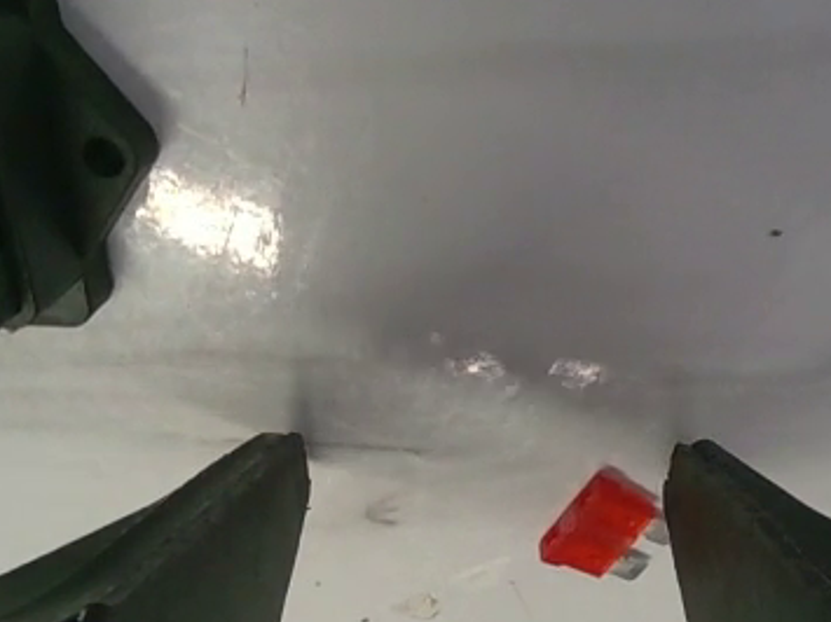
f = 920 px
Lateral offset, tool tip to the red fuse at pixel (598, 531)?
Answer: Estimate: 22 mm to the right.
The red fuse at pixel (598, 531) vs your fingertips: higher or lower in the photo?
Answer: In the photo, the red fuse at pixel (598, 531) appears lower than the fingertips.
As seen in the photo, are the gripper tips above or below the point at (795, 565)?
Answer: In the photo, the gripper tips are above the point at (795, 565).
